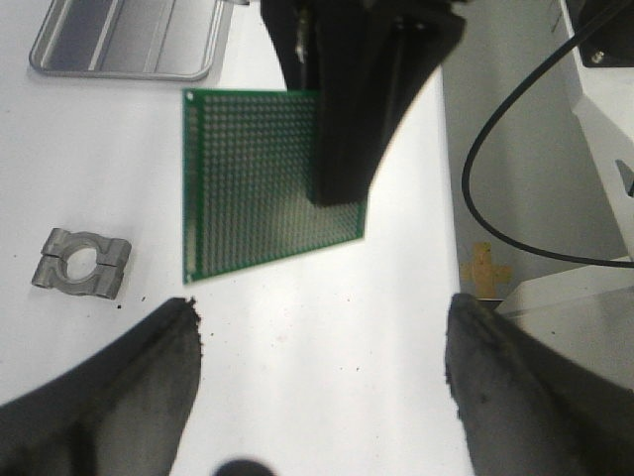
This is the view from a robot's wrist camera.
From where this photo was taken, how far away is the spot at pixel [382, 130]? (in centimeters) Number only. 16.9
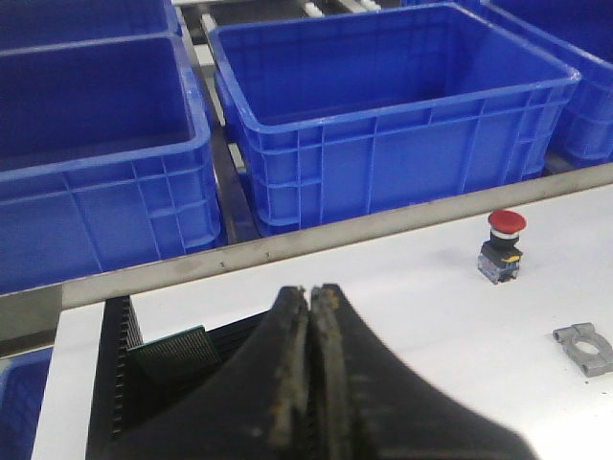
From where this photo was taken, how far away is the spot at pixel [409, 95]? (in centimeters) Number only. 87.9
